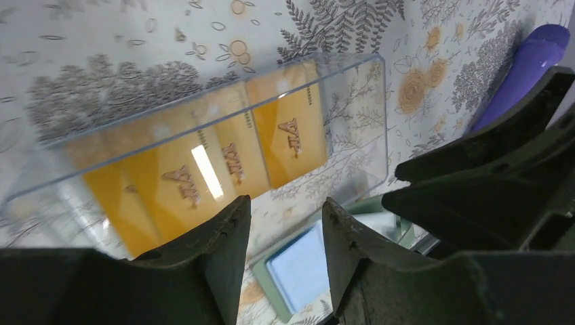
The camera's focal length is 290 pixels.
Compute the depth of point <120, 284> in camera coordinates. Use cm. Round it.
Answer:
4 centimeters
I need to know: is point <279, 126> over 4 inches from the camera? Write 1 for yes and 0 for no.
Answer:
1
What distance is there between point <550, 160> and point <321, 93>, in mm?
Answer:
149 millimeters
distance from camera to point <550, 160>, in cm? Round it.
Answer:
14 centimeters
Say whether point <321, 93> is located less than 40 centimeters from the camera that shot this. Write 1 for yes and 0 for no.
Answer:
1
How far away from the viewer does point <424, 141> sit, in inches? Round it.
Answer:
14 inches
